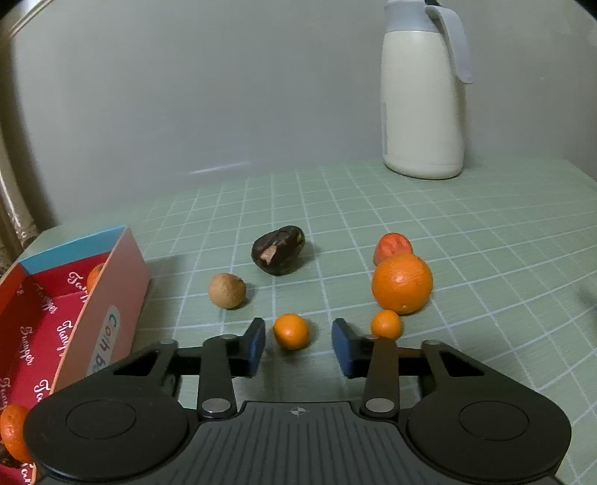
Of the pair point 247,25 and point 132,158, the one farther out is point 132,158.
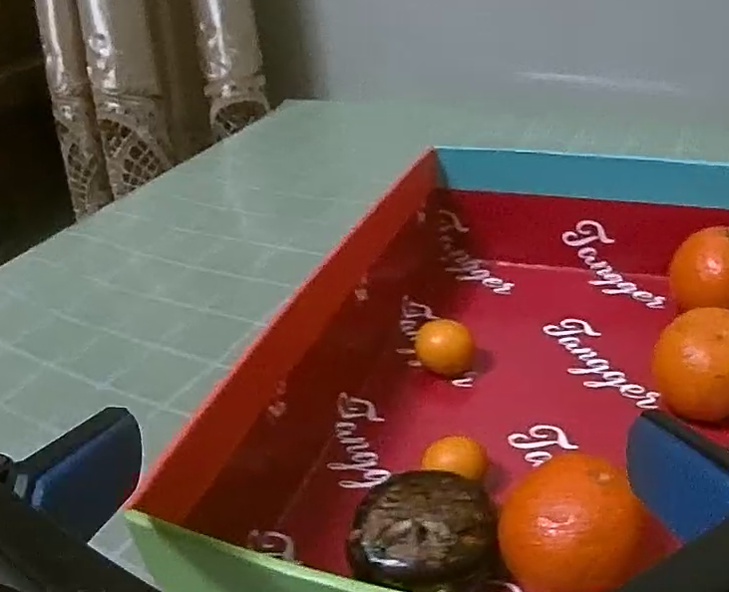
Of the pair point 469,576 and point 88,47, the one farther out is point 88,47.
